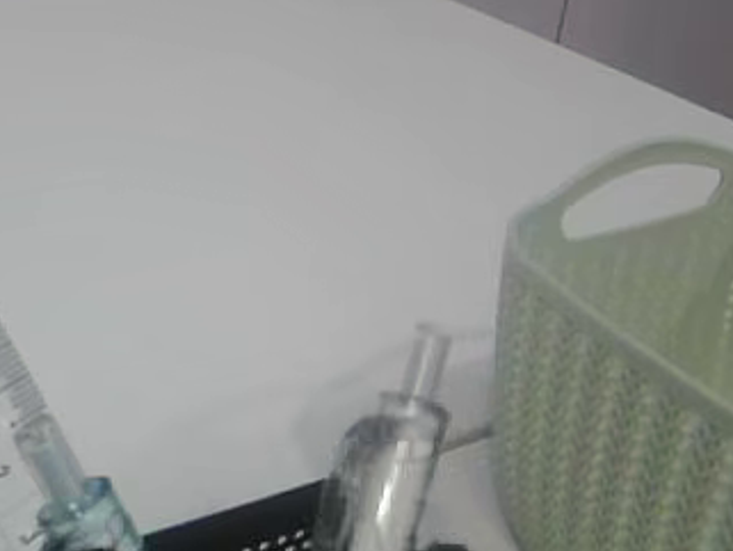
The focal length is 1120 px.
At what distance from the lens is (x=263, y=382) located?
38.4cm

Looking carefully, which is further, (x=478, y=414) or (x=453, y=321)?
(x=453, y=321)

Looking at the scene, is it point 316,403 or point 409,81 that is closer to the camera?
point 316,403

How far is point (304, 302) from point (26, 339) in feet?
0.35

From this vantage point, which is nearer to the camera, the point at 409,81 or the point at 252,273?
the point at 252,273

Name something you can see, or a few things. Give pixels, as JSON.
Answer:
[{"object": "blue-tinted pen", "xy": [94, 540]}]

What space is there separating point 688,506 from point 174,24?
55.4 centimetres

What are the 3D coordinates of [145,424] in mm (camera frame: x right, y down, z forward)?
(-71, 48, 356)

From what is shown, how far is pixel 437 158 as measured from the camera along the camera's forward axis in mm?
574

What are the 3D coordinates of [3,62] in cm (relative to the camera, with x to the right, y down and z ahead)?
(-20.7, -12.1, 63.1)

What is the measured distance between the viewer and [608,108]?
664mm

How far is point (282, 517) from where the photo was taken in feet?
0.55

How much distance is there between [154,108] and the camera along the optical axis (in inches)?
23.43

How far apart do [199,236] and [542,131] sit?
0.760 feet

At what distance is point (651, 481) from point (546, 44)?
546 mm

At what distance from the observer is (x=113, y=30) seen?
0.70 meters

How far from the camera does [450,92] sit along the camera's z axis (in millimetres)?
664

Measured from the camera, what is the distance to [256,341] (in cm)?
40.7
